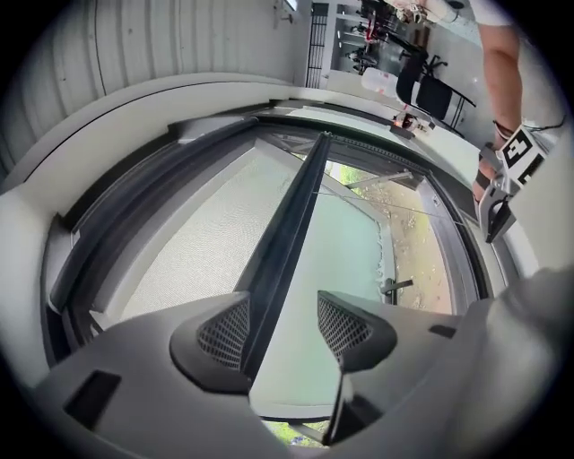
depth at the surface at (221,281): 11 in.
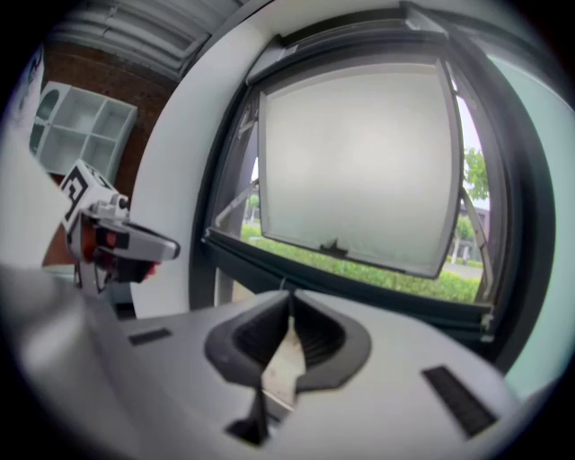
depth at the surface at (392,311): 7 in.
